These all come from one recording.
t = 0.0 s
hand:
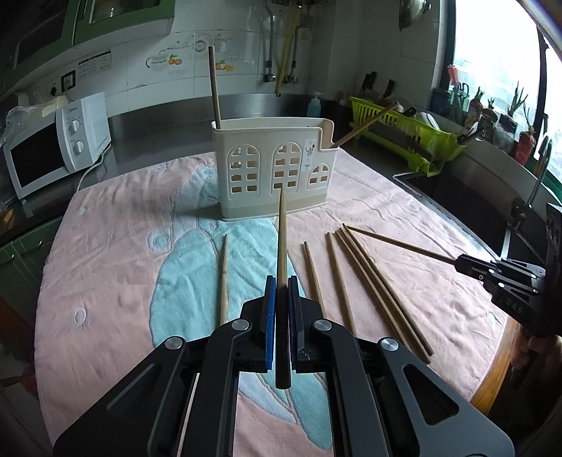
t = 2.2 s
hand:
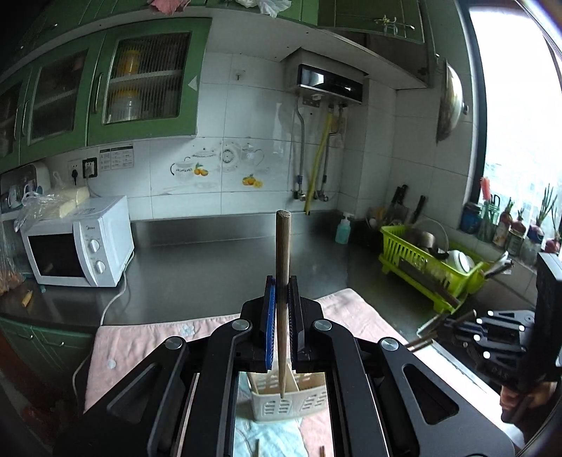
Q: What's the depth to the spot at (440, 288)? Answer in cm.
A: The range from the camera to the spot at (440, 288) is 56.3 cm.
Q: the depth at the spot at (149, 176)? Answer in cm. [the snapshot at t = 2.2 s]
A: From where the picture was taken, the spot at (149, 176) is about 79.4 cm away.
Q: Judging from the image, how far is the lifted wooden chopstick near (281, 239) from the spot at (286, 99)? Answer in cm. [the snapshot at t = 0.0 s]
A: Going straight from the lifted wooden chopstick near (281, 239) to the spot at (286, 99) covers 116.6 cm.
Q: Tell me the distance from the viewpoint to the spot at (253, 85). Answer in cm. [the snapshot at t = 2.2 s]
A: From where the picture was taken, the spot at (253, 85) is about 82.2 cm away.
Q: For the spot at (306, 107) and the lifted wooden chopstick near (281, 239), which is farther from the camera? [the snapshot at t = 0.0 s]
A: From the camera's viewpoint, the farther of the spot at (306, 107) and the lifted wooden chopstick near (281, 239) is the spot at (306, 107).
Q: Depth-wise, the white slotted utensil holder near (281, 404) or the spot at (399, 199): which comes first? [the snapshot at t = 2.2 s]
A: When the white slotted utensil holder near (281, 404) and the spot at (399, 199) are compared by distance to the camera, the closer is the white slotted utensil holder near (281, 404).
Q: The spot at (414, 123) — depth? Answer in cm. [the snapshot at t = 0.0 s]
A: The camera's distance to the spot at (414, 123) comes out to 57.0 cm.
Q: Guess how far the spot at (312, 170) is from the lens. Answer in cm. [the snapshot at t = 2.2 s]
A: The spot at (312, 170) appears at a camera distance of 107.6 cm.
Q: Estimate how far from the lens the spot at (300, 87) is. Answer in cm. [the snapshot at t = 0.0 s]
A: The camera depth at the spot at (300, 87) is 106.1 cm.
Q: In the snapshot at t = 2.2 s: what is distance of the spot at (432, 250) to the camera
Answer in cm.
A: Looking through the camera, the spot at (432, 250) is about 64.7 cm away.
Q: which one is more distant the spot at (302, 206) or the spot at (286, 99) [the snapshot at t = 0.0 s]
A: Of the spot at (302, 206) and the spot at (286, 99), the one with the larger depth is the spot at (286, 99).
